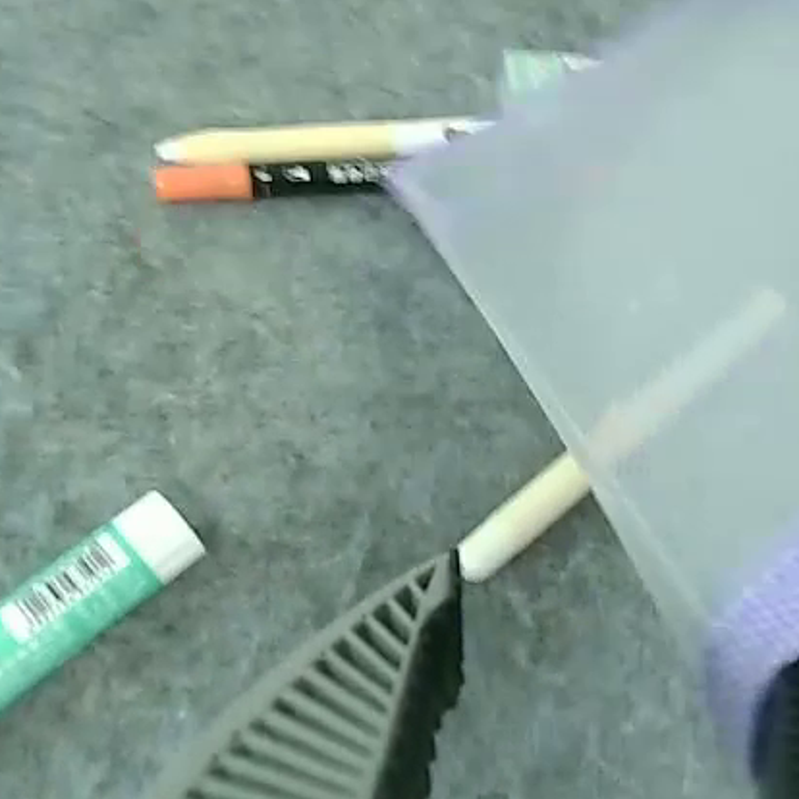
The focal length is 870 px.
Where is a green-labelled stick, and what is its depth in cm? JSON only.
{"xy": [47, 630], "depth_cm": 19.2}
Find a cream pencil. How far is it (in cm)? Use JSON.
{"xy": [527, 522], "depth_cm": 24.0}
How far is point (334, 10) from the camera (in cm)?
29.1
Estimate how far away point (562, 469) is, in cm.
24.7
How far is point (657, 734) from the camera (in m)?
0.238
